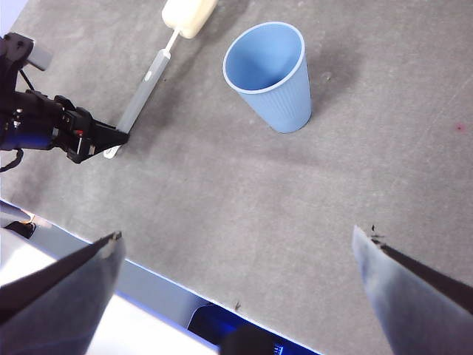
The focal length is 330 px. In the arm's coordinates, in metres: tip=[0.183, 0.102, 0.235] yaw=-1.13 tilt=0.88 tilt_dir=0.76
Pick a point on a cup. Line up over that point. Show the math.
Cup: pixel (270, 74)
Going straight down, the gripper lands at: (320, 300)
Offset right in the picture ≈ -0.029 m
Offset up in the picture ≈ 0.249 m
Picture right, in the arm's axes = (cos(yaw), sin(yaw)) = (cos(-1.13), sin(-1.13)) = (0.427, -0.904)
Picture up, in the arm's axes = (-sin(yaw), cos(yaw)) = (0.904, 0.427)
Move = offset right × picture right + offset up × picture up = -0.029 × (0.427, -0.904) + 0.249 × (0.904, 0.427) = (0.213, 0.133) m
New position = tip + move = (0.183, 0.102) + (0.213, 0.133) = (0.396, 0.235) m
Distance to move = √(0.213² + 0.133²) = 0.251 m
Lined up before moving (within 0.02 m)? 0.251 ≥ 0.02, so no
